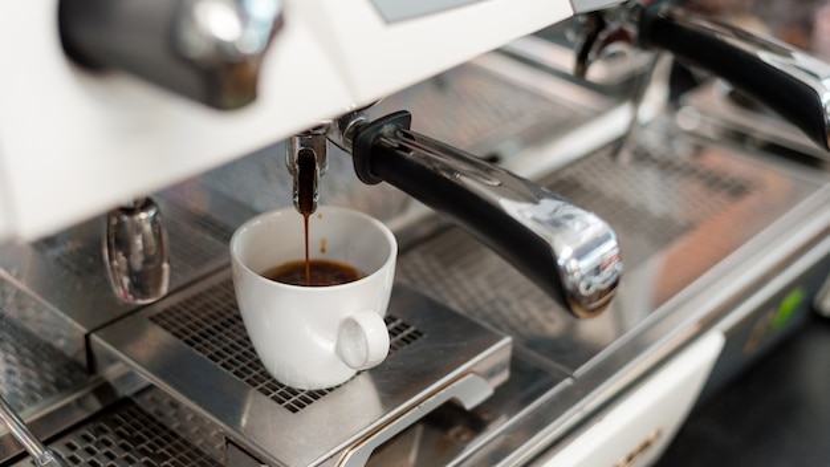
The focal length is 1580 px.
Question: So how far is the white ceramic cup at pixel column 314, row 312 from the cup handle at pixel column 362, row 340?
(A) 3.6 cm
(B) 2.4 cm
Answer: B

Question: Exceeds 9 cm in width: the white ceramic cup?
(A) No
(B) Yes
Answer: A

Question: Estimate how far the chrome machine lever at pixel column 497, row 212 lies from the metal grate at pixel column 235, row 346 in the physical scene.
(A) 144.1 cm
(B) 17.2 cm
(C) 34.9 cm
(D) 70.9 cm
Answer: B

